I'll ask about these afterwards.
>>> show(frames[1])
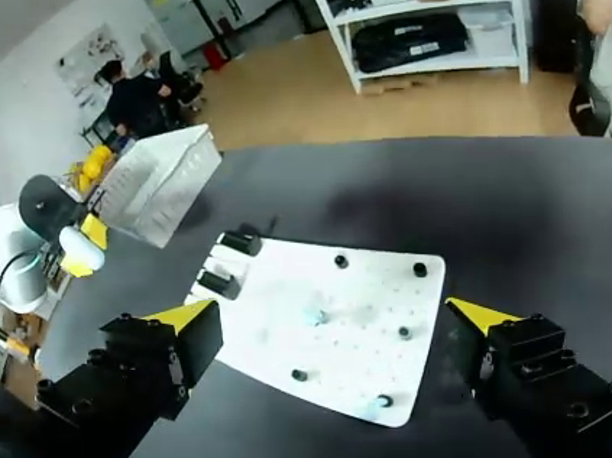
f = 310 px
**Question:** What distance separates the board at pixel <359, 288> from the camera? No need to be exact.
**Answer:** around 0.3 m

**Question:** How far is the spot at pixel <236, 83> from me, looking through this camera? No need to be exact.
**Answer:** around 3.3 m

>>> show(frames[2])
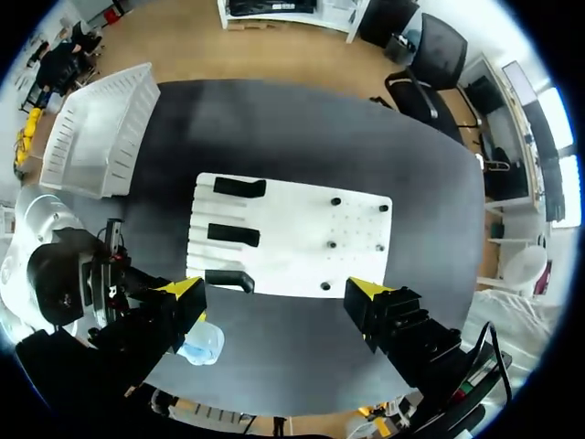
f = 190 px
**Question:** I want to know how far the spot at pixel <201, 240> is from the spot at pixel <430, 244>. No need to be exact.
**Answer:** around 0.4 m

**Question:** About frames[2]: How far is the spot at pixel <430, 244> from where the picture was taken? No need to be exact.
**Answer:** around 0.3 m

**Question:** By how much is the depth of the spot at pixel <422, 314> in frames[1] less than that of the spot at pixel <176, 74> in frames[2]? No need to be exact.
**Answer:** 0.8 m

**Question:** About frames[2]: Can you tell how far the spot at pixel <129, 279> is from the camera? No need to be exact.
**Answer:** around 0.1 m

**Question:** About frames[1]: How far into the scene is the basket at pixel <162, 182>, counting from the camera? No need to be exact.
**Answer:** around 0.5 m

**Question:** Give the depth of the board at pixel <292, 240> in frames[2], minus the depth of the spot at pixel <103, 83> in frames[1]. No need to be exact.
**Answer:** -2.9 m

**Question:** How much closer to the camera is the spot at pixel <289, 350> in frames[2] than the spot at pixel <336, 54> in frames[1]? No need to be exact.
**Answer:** 2.3 m

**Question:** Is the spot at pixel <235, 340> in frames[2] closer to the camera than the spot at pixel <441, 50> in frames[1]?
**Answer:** yep

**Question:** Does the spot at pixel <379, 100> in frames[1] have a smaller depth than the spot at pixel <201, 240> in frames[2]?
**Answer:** nope

